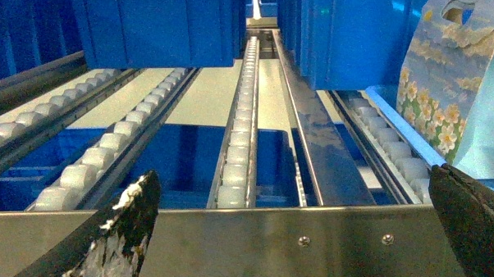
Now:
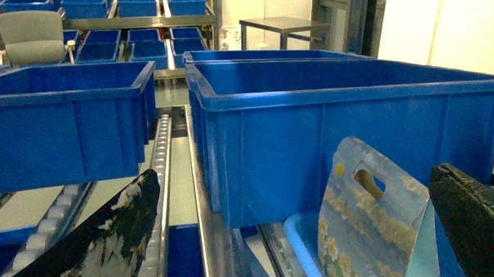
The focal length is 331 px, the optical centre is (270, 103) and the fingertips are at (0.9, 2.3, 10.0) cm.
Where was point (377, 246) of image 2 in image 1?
[458, 66]
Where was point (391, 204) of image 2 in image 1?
[478, 18]
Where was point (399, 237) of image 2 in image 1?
[481, 44]
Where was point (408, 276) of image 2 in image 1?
[486, 76]
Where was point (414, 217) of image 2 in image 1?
out of view
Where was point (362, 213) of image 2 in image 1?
[446, 42]
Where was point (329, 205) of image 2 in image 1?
[413, 53]
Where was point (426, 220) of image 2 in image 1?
out of view
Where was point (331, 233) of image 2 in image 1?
[412, 77]
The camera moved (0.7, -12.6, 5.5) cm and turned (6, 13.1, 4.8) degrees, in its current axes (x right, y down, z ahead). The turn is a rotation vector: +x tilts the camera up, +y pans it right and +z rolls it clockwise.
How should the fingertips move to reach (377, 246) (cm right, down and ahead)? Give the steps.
Same point in image 1: (458, 66)
Lens distortion: small
Corrected for the turn = (458, 66) rotated by (-6, -13.1, -4.8) degrees = (365, 92)
Parallax in y = 92 - 246 = -154 px
Pixels from centre = 92 - 103 = -11 px
Depth = (focal length × move down - pixels from centre × move ahead) / parallax = (331 × (-12.6) - (-11) × 5.5) / (-154) = (-4170.6 - (-60.5)) / (-154) = -4110.1 / (-154) = 26.7 cm
Right of the camera ≈ 8.7 cm
Down from the camera ≈ 11.7 cm
Offset = (right, down, depth) - fingertips = (8.7, 11.7, 26.7) - (0.9, 2.3, 10.0) = (7.8, 9.4, 16.7) cm
Would closing now pinch that exact spot? no
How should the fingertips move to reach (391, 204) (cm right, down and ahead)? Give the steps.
Same point in image 1: (478, 18)
Lens distortion: small
Corrected for the turn = (478, 18) rotated by (-6, -13.1, -4.8) degrees = (376, 49)
Parallax in y = 49 - 204 = -155 px
Pixels from centre = 49 - 103 = -54 px
Depth = (focal length × move down - pixels from centre × move ahead) / parallax = (331 × (-12.6) - (-54) × 5.5) / (-155) = (-4170.6 - (-297)) / (-155) = -3873.6 / (-155) = 25.0 cm
Right of the camera ≈ 9.2 cm
Down from the camera ≈ 7.8 cm
Offset = (right, down, depth) - fingertips = (9.2, 7.8, 25.0) - (0.9, 2.3, 10.0) = (8.3, 5.5, 15.0) cm
Would closing now pinch that exact spot? no
